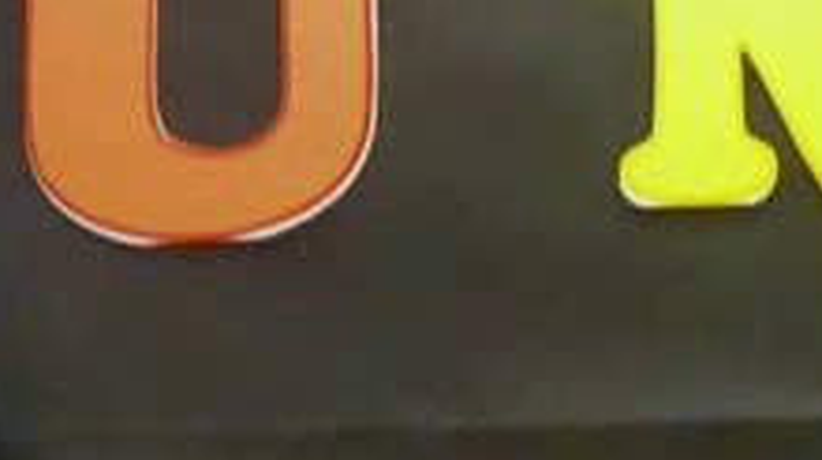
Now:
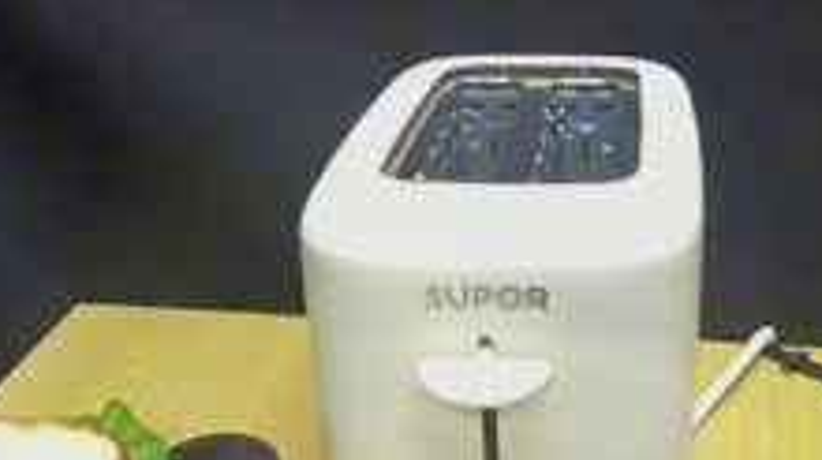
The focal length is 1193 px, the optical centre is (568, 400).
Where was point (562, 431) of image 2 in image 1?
out of view
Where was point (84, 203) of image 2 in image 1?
out of view
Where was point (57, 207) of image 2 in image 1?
out of view
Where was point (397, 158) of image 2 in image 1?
out of view
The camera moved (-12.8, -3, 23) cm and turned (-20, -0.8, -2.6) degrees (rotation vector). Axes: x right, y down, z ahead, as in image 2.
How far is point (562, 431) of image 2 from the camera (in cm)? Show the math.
Match in image 1: out of view, so can't triangulate
Depth by eye ≈ 34.2 cm
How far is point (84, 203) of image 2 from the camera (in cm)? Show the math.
Match in image 1: out of view, so can't triangulate
Depth by eye ≈ 63.1 cm
